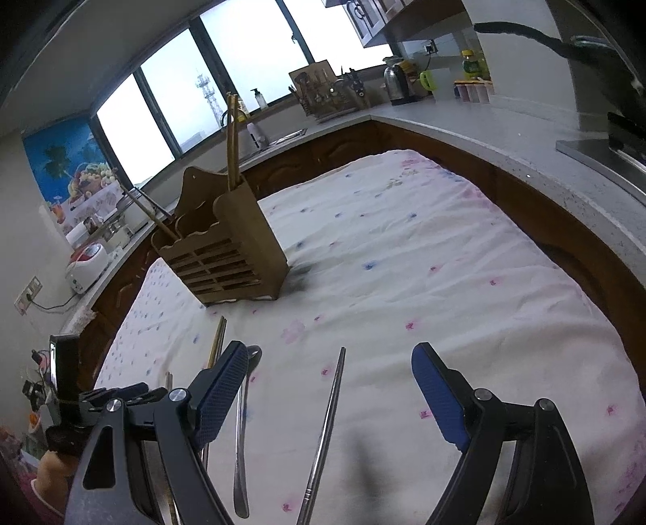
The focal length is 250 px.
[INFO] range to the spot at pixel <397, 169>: 414 mm
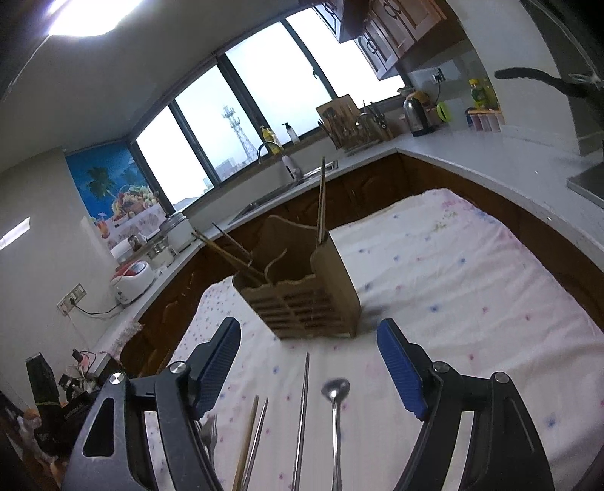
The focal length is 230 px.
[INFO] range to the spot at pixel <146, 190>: 1809 mm
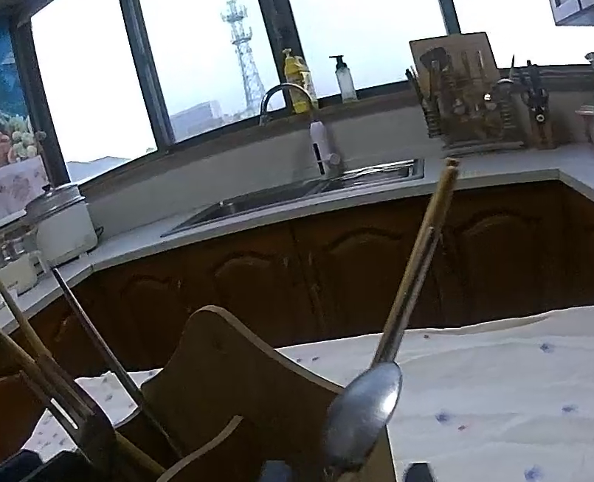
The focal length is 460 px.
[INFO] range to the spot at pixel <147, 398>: 215 mm
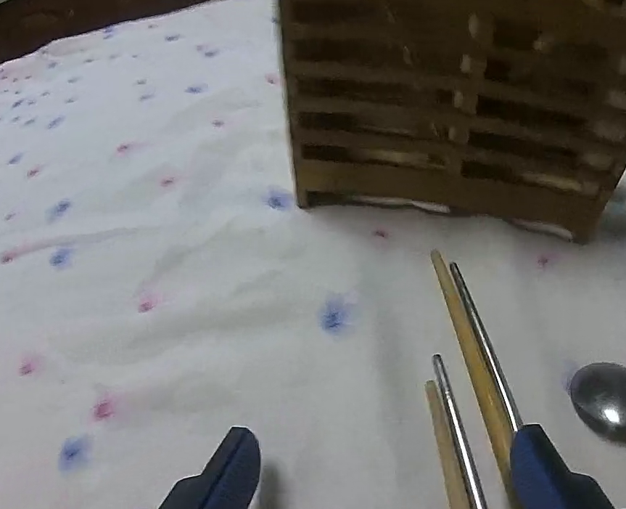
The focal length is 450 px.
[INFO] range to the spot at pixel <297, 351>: 178 mm
